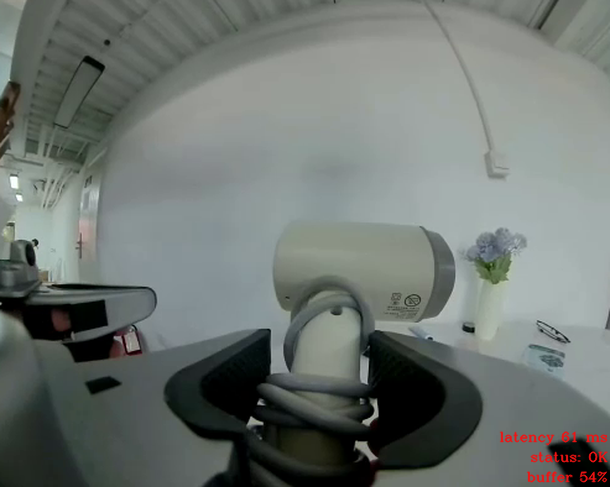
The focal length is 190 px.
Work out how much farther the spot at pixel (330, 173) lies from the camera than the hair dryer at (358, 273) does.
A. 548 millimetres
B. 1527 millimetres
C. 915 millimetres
A
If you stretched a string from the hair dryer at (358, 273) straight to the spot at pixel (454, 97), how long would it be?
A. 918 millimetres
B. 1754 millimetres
A
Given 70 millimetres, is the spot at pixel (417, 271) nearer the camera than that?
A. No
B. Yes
A
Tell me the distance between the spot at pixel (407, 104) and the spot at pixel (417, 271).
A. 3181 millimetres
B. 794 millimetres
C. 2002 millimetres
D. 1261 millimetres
B
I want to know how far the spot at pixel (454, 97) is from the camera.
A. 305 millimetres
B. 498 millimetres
B
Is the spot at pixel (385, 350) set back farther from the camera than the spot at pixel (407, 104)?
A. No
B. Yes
A
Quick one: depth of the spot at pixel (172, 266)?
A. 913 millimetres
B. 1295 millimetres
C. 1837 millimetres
A
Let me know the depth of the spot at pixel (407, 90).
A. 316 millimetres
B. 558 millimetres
B
